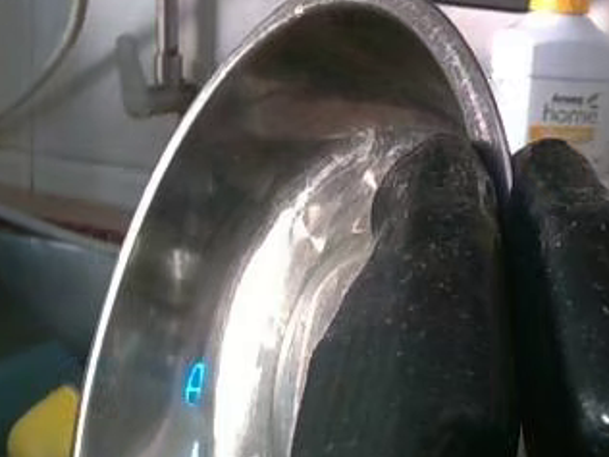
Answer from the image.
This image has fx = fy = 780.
How far does pixel (268, 145) lie from the point of view of this shot? Roughly is fine. Reply in plain English. -> From the lens, pixel (268, 145) is about 20cm away.
What's the range from the camera to pixel (132, 243)? Roughly is fine. Reply in plain English. -> From where the picture was taken, pixel (132, 243) is about 21cm away.
What's the distance between pixel (264, 103) and pixel (132, 243)? Roughly is fine. Reply in plain English. -> Straight-line distance, pixel (264, 103) to pixel (132, 243): 5cm.
Pixel (286, 342) and pixel (99, 80): which one is nearer to the camera? Reply in plain English. -> Of pixel (286, 342) and pixel (99, 80), nearest the camera position is pixel (286, 342).
Give me the difference in range between pixel (264, 103) and pixel (448, 224), the first being farther. Roughly is fine. Reply in plain English. -> The depth of pixel (264, 103) exceeds that of pixel (448, 224) by 12cm.
